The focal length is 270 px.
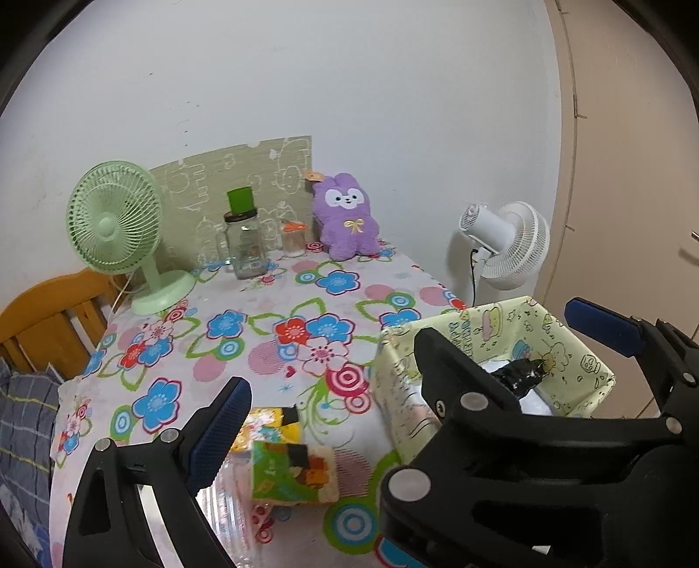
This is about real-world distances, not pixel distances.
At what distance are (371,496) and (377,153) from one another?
717 mm

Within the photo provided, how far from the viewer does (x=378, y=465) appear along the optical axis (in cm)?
22.0

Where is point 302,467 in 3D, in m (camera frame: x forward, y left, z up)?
(0.190, 0.041, -0.133)

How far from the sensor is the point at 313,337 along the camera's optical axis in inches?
14.98

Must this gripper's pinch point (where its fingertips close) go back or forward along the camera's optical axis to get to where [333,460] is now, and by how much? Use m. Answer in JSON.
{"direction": "forward", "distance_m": 0.072}

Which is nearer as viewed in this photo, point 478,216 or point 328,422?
point 328,422

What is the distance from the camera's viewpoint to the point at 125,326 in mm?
412

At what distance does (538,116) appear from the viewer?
2.244 ft

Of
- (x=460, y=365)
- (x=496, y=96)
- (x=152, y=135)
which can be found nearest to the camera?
(x=460, y=365)

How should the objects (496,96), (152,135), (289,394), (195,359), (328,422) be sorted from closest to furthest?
(328,422) → (289,394) → (195,359) → (152,135) → (496,96)

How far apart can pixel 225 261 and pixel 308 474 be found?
58.2 cm

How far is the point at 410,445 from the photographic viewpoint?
0.570ft

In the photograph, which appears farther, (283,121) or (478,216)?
(478,216)

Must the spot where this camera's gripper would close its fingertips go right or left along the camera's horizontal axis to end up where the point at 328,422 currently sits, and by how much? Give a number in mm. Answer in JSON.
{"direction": "left", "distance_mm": 25}

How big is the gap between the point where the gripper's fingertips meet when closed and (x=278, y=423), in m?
0.151

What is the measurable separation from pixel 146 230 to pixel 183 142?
26.3 cm

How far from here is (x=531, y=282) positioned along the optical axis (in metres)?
1.112

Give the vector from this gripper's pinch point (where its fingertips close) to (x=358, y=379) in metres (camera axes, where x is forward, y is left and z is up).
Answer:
(0.181, -0.007, -0.054)

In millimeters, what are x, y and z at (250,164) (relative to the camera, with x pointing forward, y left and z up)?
(539, 241, 333)

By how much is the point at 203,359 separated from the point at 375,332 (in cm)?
25.4

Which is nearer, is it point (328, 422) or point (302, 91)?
point (328, 422)

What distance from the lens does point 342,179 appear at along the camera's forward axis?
0.606 m

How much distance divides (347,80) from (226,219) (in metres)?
0.453

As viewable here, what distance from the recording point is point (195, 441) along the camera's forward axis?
69 millimetres

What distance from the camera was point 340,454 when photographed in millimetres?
232

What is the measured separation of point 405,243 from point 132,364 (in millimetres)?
765

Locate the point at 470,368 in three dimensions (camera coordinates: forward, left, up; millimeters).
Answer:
(68, -33, -18)
